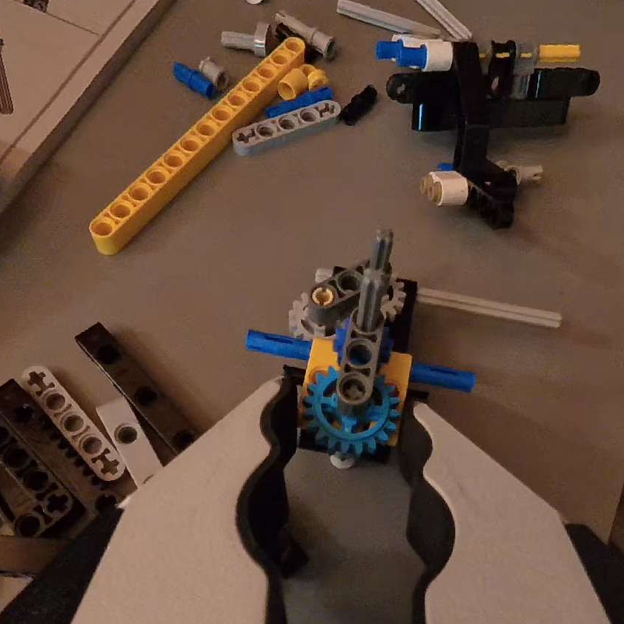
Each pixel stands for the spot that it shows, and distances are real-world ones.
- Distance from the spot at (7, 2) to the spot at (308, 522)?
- About 200 millimeters
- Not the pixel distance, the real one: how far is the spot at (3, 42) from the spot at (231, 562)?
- About 206 millimeters
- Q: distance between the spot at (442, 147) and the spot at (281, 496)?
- About 158 millimeters
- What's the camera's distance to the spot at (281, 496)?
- About 103 millimeters
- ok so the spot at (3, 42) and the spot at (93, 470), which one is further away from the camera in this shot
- The spot at (3, 42)
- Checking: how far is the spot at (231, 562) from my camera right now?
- About 81 millimeters
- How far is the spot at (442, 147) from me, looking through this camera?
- About 224 millimeters
